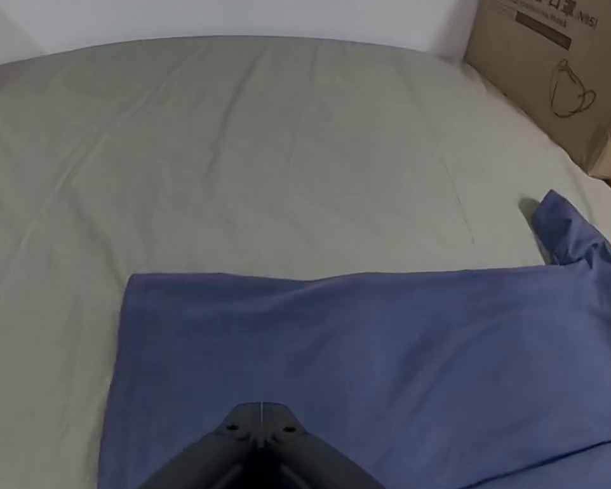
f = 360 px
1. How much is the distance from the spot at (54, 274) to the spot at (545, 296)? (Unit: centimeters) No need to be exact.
51 centimeters
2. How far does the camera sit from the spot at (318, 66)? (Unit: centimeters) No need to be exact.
71 centimeters
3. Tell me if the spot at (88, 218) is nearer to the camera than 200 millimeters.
nope
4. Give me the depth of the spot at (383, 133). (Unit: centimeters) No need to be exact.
53 centimeters
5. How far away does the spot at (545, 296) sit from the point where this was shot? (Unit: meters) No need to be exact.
0.35 meters
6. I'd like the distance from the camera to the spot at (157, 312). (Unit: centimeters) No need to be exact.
28 centimeters
